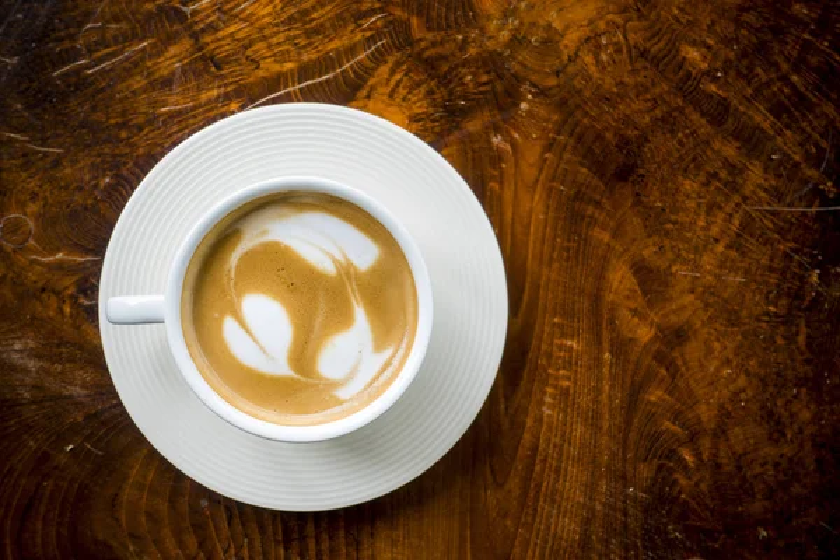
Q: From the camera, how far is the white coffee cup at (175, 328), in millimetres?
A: approximately 410mm
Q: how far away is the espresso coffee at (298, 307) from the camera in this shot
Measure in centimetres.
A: approximately 42.9cm
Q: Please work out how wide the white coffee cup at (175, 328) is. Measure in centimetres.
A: approximately 9.6cm
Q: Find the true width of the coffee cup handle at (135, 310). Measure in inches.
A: approximately 0.4in
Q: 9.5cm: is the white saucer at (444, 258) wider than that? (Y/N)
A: Y
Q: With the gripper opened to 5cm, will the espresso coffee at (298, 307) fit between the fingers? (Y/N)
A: N
